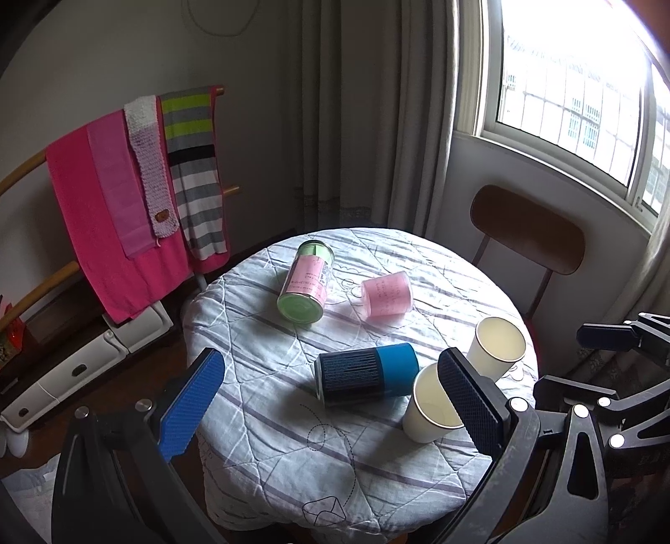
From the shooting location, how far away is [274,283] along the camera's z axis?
436mm

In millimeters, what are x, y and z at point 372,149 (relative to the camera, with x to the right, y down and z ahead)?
(181, -524, 971)

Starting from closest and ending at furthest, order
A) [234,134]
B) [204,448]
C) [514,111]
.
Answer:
[204,448]
[514,111]
[234,134]

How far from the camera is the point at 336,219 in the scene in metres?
1.32

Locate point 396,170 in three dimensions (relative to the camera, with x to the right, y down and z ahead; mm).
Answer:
(257, -403, 904)

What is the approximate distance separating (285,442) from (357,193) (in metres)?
1.07

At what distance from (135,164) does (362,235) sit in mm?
834

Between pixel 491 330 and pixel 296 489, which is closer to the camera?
pixel 296 489

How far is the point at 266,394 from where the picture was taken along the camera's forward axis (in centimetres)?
28.2

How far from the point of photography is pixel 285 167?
135.4 cm

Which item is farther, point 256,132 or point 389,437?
point 256,132

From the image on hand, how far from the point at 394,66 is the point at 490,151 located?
452mm

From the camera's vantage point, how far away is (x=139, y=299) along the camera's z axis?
2.804ft

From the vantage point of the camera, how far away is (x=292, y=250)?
51.2cm

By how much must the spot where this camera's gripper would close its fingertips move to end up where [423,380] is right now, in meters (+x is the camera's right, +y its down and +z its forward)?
(0.091, 0.066, 0.093)

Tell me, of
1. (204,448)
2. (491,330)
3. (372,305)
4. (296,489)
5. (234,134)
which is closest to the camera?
(296,489)

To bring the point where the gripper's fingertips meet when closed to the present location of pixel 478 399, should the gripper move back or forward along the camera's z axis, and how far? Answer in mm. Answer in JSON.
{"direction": "back", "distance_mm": 61}

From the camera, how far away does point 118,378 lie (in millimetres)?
914

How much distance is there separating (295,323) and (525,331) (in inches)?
15.75

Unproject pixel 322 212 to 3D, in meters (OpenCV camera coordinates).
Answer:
(-0.034, -0.331, 1.320)

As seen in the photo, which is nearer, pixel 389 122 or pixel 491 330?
pixel 491 330

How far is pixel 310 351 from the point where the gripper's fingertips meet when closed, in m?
0.22

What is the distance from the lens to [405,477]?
0.20 m

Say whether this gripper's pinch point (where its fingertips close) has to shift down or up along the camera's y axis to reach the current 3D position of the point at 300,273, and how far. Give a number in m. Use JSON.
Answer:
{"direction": "up", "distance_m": 0.038}

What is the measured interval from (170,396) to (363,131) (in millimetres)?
1101

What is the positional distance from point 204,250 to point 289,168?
2.231 feet

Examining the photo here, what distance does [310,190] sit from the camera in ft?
4.24
